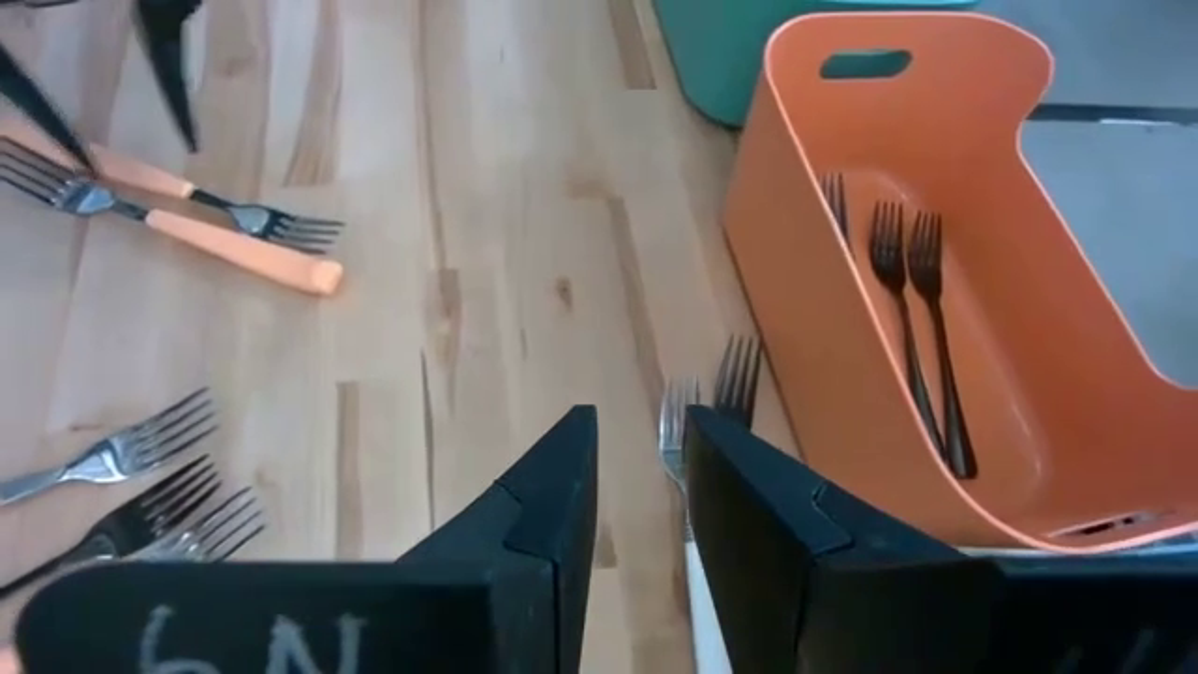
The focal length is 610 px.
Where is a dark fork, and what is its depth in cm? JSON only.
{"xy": [925, 251], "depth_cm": 40.3}
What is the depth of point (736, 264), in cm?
38.5
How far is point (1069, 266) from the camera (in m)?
0.34
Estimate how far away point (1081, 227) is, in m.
1.65
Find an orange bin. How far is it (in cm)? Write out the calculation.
Pixel: (1082, 424)
Edge pixels: (769, 352), (1077, 246)
Size in the image = √((1077 − 769)² + (352 − 246)²) = 326 px
Actual size ≈ 18.1 cm
Distance = focal length × actual size / size in the image = 610 × 18.1 / 326 = 33.9 cm
